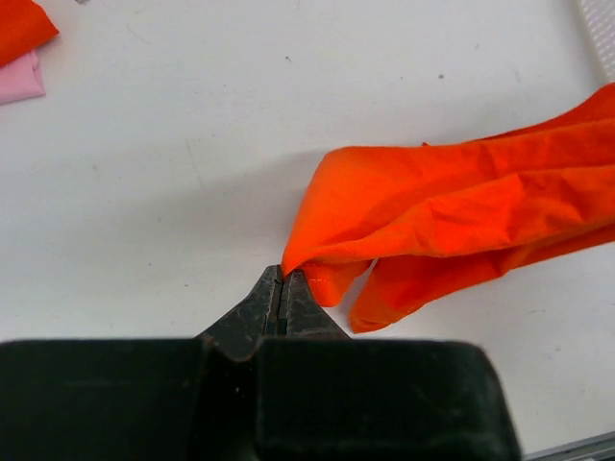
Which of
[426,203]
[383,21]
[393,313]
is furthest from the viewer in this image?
[383,21]

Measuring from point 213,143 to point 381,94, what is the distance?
0.736 ft

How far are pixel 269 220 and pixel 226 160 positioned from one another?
0.089 meters

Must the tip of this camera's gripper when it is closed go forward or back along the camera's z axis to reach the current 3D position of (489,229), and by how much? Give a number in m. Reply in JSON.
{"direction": "forward", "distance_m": 0.103}

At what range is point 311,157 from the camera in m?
0.465

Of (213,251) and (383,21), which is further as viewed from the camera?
(383,21)

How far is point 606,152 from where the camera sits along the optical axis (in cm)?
26.9

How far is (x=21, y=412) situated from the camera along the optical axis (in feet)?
0.100

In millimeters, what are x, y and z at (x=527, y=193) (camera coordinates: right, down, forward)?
(155, -28, 256)

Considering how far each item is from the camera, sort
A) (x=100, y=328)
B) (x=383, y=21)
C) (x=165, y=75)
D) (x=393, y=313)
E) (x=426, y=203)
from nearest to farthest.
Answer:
(x=426, y=203) → (x=393, y=313) → (x=100, y=328) → (x=165, y=75) → (x=383, y=21)

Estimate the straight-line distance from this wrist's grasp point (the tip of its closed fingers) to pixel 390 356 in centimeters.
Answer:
11.7

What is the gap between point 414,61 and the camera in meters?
0.502

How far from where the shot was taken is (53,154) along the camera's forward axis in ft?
1.418

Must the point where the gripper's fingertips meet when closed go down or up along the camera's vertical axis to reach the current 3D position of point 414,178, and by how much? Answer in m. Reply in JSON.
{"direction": "up", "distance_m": 0.061}

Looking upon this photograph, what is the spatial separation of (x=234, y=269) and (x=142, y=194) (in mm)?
138

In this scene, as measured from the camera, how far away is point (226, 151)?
1.493 feet

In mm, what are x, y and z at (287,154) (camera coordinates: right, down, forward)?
(-15, -98, 463)

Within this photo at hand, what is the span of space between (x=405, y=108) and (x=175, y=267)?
0.351m

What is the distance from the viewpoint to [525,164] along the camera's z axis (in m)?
0.291

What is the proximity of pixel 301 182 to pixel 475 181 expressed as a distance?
0.211 metres

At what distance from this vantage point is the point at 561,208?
0.242 m

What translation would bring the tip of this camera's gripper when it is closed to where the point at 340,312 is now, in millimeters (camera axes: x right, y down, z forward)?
(51, 72, 280)

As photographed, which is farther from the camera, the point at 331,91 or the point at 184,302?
the point at 331,91

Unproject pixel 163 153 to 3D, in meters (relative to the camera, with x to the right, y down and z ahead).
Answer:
(-0.162, -0.096, 0.446)

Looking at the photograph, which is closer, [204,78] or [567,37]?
[204,78]

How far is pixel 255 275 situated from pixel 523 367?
34.2cm

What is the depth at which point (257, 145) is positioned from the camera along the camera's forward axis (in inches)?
18.12
